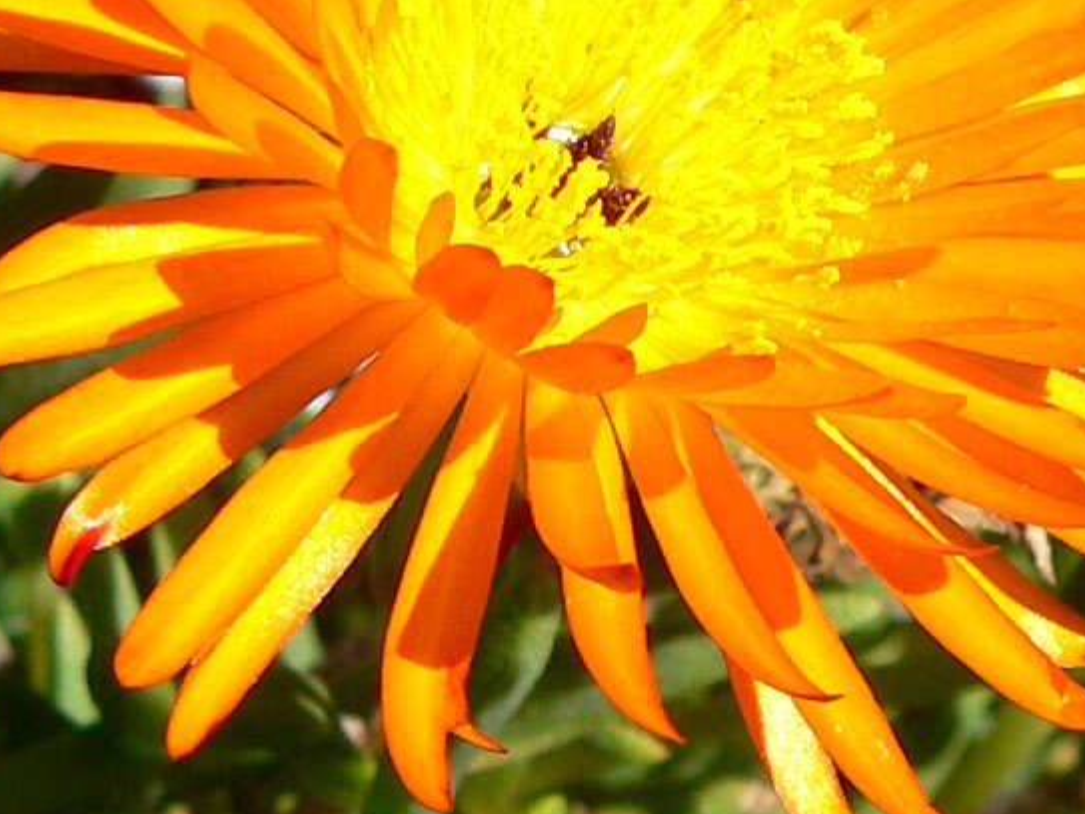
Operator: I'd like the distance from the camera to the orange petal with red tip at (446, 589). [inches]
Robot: Close to 5.0 in.
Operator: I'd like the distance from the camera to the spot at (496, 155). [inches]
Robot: Close to 6.4 in.
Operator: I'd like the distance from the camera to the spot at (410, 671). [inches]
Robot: Close to 4.9 in.
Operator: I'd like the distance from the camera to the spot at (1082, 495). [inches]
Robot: Close to 5.1 in.
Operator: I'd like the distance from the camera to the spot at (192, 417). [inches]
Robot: Close to 5.0 in.
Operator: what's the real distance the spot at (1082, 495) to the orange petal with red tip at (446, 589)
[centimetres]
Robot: Best guess: 2.0 cm.
